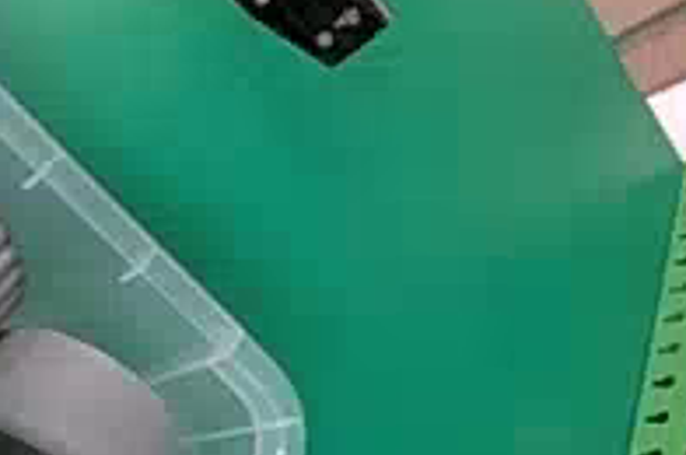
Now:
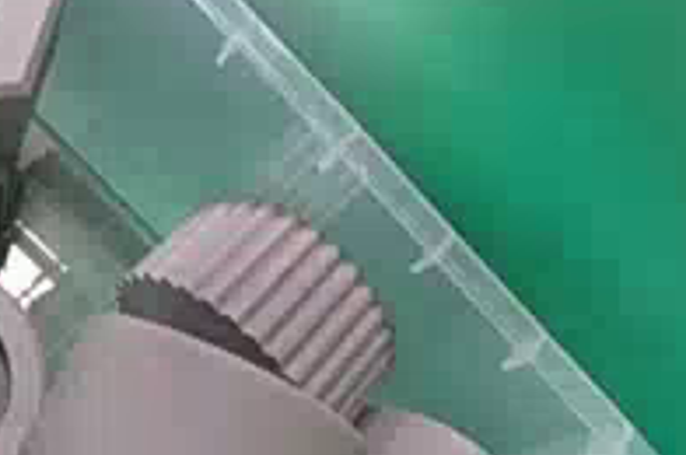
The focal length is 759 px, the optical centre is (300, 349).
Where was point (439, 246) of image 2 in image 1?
[46, 163]
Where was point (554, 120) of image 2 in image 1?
[210, 59]
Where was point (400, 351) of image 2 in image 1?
[28, 271]
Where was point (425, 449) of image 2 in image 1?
[56, 364]
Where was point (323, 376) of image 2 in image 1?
out of view
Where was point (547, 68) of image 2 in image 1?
[202, 8]
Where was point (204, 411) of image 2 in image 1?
out of view
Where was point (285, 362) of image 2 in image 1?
out of view
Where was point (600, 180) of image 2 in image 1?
[255, 118]
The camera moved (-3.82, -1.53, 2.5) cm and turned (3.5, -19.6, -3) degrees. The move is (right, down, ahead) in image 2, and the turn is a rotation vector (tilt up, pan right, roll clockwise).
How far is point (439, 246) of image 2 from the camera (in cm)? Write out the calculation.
In image 1: (46, 163)
Lens distortion: small
With the camera's turn undone = (46, 163) rotated by (-3.5, 19.6, 3) degrees = (324, 214)
Disparity in x = 324 − 439 = -115 px
Pixels from centre = 324 − 300 = 24 px
Depth = (focal length × move right − pixels from centre × move ahead) / disparity = (759 × (-3.82) − 24 × 2.5) / (-115) = (-2899.38 − 60) / (-115) = -2959.38 / (-115) = 25.7 cm
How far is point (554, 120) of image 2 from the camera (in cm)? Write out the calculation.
In image 1: (210, 59)
Lens distortion: small
With the camera's turn undone = (210, 59) rotated by (-3.5, 19.6, 3) degrees = (486, 108)
Disparity in x = 486 − 554 = -68 px
Pixels from centre = 486 − 300 = 186 px
Depth = (focal length × move right − pixels from centre × move ahead) / disparity = (759 × (-3.82) − 186 × 2.5) / (-68) = (-2899.38 − 465) / (-68) = -3364.38 / (-68) = 49.5 cm
